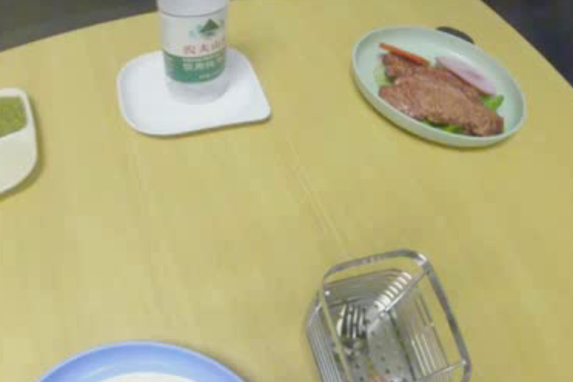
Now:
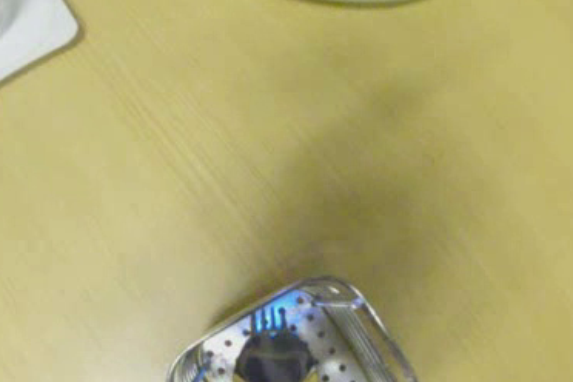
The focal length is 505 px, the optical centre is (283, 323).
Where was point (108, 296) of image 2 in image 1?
[248, 279]
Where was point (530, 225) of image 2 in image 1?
[529, 302]
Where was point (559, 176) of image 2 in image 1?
[554, 275]
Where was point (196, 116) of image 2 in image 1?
[332, 190]
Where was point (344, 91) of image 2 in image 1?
[424, 198]
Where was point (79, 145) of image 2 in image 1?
[255, 186]
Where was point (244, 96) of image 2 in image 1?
[364, 186]
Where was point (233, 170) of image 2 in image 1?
[348, 226]
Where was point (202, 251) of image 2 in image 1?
[317, 268]
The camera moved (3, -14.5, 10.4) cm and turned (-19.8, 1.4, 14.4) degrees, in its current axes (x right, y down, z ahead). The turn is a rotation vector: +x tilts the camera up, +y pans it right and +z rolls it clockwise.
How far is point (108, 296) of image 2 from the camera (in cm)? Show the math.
Same point in image 1: (248, 279)
Lens distortion: too large to triangulate
Depth ≈ 25.7 cm
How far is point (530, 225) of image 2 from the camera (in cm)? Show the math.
Same point in image 1: (529, 302)
Lens distortion: too large to triangulate
Depth ≈ 27.9 cm
